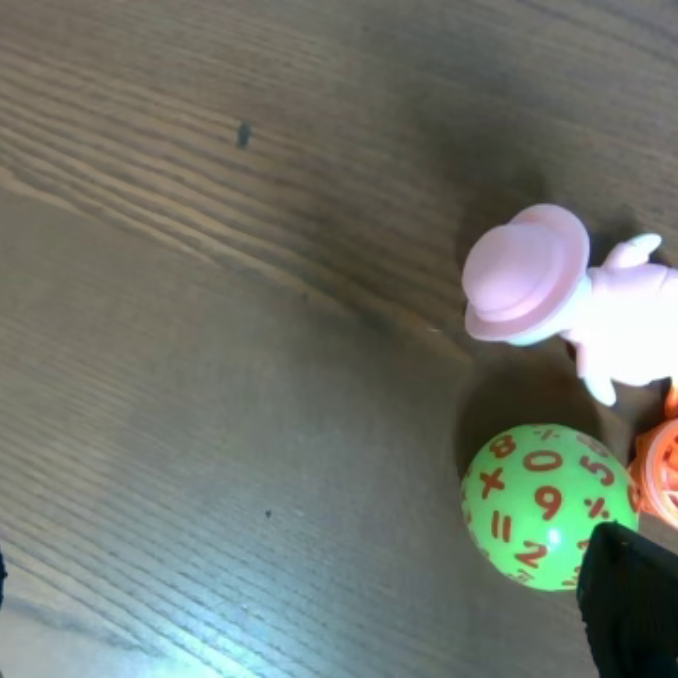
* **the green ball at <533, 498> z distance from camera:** 22.5 cm
